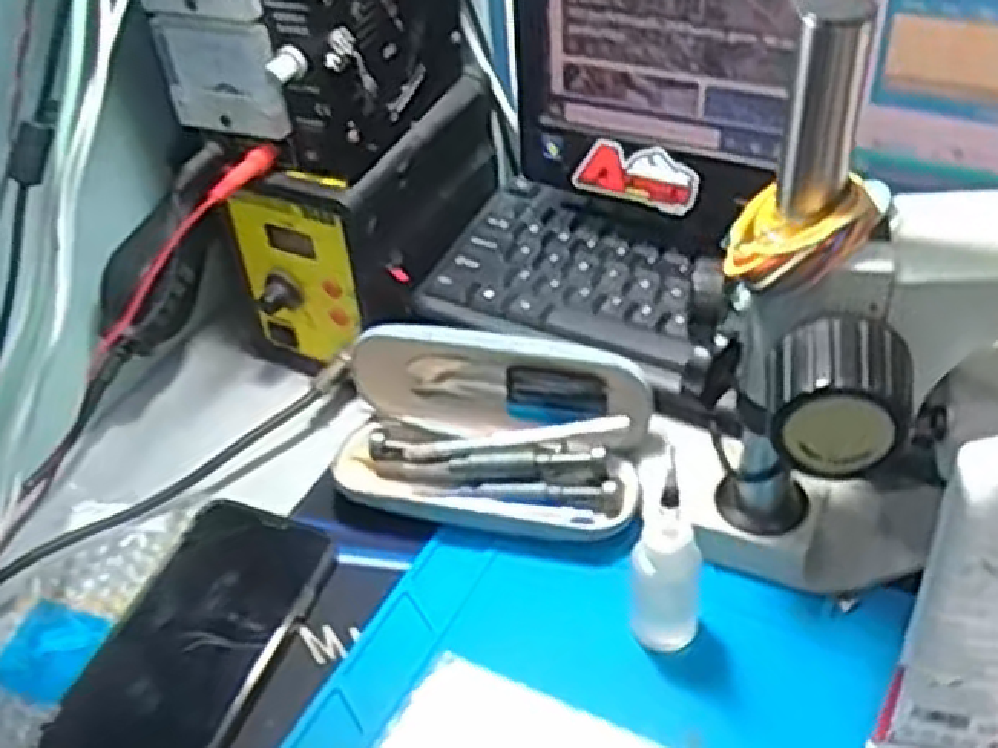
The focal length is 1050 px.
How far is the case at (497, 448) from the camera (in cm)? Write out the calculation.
Opposite edges: (357, 395), (662, 442)
True size ≈ 16.2 cm
Size in the image = √((662 − 357)² + (442 − 395)²) = 309 px
Depth = focal length × true size ÷ size in the image = 1050 × 16.2 ÷ 309 = 55.0 cm
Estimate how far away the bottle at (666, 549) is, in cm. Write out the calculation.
Opposite edges: (668, 443), (657, 655)
True size ≈ 9.2 cm
Size in the image = √((668 − 657)² + (655 − 443)²) = 212 px
Depth = focal length × true size ÷ size in the image = 1050 × 9.2 ÷ 212 = 45.6 cm
